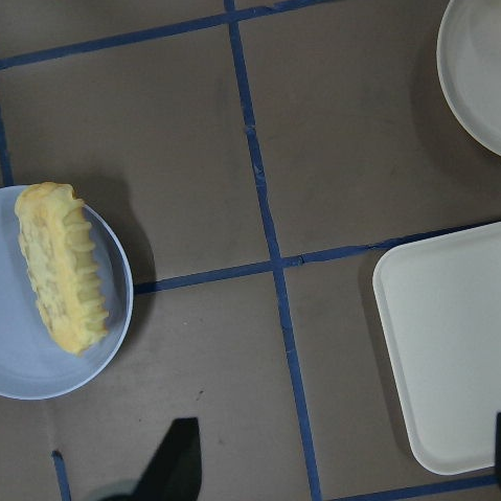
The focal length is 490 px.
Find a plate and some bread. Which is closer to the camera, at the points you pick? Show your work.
Plate: at (17, 360), depth ≈ 47.5 cm
Bread: at (57, 244), depth ≈ 40.9 cm
Compare the depths: 40.9 < 47.5
Closer to the camera: bread
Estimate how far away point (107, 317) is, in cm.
47.3
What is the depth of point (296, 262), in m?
0.47
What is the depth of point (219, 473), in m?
0.47
